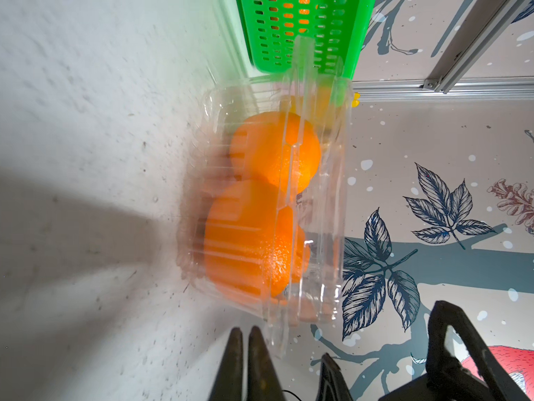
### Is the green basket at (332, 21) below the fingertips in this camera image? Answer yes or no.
No.

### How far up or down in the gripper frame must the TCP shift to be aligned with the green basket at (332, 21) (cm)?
Aligning the fingers with the green basket, as seen in the wrist camera, takes a vertical move of 12.1 centimetres up.

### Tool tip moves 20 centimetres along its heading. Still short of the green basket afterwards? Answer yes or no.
no

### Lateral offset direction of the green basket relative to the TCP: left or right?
To reach the green basket, the hand has to go right.

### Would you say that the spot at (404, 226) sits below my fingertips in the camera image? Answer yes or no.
No.

